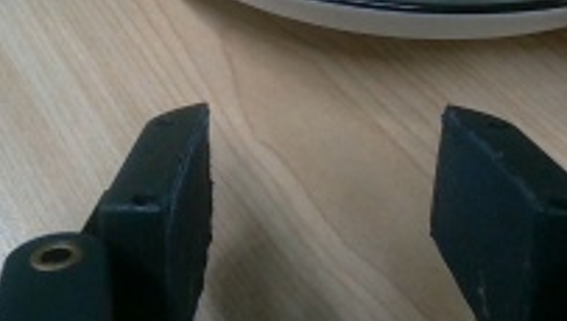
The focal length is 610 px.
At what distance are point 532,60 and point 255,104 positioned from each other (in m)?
0.063

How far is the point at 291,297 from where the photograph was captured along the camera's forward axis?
111mm

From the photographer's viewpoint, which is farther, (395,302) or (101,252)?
(395,302)

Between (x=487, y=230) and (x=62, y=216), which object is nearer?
(x=487, y=230)

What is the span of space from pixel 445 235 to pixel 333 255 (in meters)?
0.023

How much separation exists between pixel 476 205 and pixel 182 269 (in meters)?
0.040

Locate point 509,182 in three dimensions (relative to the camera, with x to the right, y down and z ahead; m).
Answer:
(0.027, 0.003, 0.074)

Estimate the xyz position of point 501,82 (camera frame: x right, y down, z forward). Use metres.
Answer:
(0.048, -0.017, 0.135)

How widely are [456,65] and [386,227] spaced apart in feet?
0.145

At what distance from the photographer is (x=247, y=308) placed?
111 mm

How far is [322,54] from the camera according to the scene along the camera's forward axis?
0.141 m

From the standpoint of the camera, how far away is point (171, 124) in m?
0.091

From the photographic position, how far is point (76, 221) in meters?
0.120

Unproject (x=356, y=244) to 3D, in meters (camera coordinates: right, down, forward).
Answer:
(0.014, 0.016, 0.116)

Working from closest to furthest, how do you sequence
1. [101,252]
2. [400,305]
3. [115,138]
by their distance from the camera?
[101,252] < [400,305] < [115,138]

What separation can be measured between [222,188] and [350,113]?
0.032m

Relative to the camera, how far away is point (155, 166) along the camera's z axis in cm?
7.8

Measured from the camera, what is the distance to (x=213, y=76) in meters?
0.138

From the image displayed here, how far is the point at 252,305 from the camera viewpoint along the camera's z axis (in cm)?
11.1

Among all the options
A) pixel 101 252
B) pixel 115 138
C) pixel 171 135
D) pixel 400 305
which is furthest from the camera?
pixel 115 138

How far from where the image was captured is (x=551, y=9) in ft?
0.342

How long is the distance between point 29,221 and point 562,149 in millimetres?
109

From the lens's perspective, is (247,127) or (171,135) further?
(247,127)
